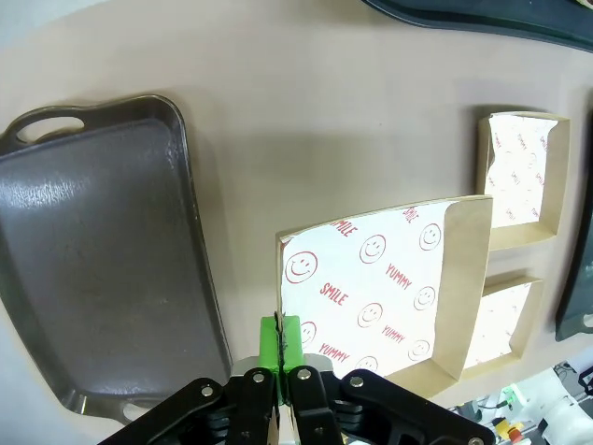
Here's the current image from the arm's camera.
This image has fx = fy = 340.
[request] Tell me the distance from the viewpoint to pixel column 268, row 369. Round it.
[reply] Approximately 10 cm
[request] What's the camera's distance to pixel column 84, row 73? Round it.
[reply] Approximately 25 cm
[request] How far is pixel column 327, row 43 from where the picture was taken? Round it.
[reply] Approximately 27 cm
